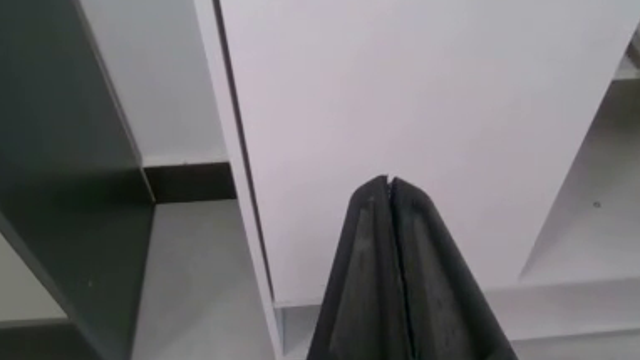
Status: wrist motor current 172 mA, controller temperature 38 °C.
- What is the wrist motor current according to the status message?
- 172 mA
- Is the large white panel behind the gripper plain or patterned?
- Plain, with no pattern
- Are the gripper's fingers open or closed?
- The gripper's fingers are closed, with their tips together.
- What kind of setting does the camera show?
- It shows an indoor spot with white cabinet-like furniture standing on a grey floor.
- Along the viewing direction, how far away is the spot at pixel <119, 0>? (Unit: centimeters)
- Roughly 52.6 cm
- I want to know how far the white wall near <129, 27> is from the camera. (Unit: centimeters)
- Roughly 54.6 cm
